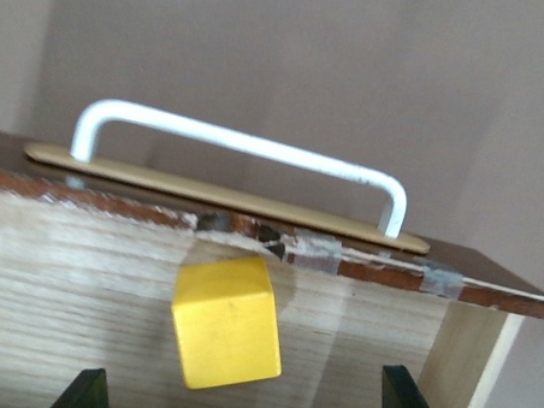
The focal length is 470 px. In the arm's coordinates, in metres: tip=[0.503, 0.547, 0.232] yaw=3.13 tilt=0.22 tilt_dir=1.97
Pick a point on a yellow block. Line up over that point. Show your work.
Yellow block: pixel (228, 321)
Going straight down, the gripper lands at: (242, 295)
Offset right in the image ~ -0.007 m
Offset up in the image ~ -0.011 m
Image right, in the arm's axes = (cos(yaw), sin(yaw)) = (cos(3.13), sin(3.13)) = (-1.000, 0.012)
Image up, in the arm's axes = (-sin(yaw), cos(yaw)) = (-0.012, -1.000)
Move = offset right * image right + offset up * image up = -0.007 * (-1.000, 0.012) + (-0.011) * (-0.012, -1.000) = (0.007, 0.011) m
Goal = tip + move = (0.503, 0.547) + (0.007, 0.011) = (0.510, 0.558) m
Length of the move = sqrt(0.007**2 + 0.011**2) = 0.013 m
Already lined up (within 0.02 m)? 0.013 < 0.02, so yes
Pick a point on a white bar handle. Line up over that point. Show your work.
White bar handle: pixel (240, 143)
Going straight down, the gripper lands at: (242, 295)
Offset right in the image ~ 0.002 m
Offset up in the image ~ 0.068 m
Image right, in the arm's axes = (cos(yaw), sin(yaw)) = (cos(3.13), sin(3.13)) = (-1.000, 0.012)
Image up, in the arm's axes = (-sin(yaw), cos(yaw)) = (-0.012, -1.000)
Move = offset right * image right + offset up * image up = 0.002 * (-1.000, 0.012) + 0.068 * (-0.012, -1.000) = (-0.003, -0.068) m
Goal = tip + move = (0.503, 0.547) + (-0.003, -0.068) = (0.500, 0.479) m
Length of the move = sqrt((-0.003)**2 + (-0.068)**2) = 0.068 m
Already lined up (within 0.02 m)? 0.068 >= 0.02, so no
